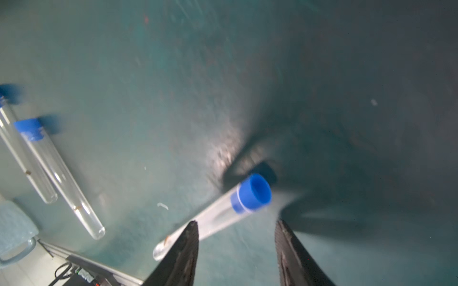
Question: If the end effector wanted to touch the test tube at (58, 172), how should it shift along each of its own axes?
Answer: 207 millimeters to the left, then 28 millimeters down, then 87 millimeters forward

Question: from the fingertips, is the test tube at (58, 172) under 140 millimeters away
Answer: no

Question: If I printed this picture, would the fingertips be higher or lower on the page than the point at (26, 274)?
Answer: higher

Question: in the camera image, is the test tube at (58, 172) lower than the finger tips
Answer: no

